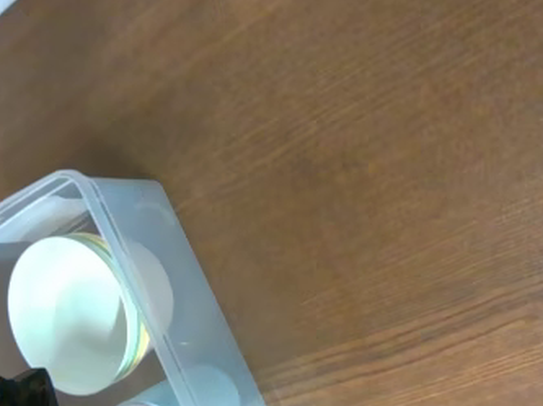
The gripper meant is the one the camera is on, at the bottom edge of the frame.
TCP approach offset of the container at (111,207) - 9.9 inches
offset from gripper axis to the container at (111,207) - 5.4 inches left and 3.1 inches down
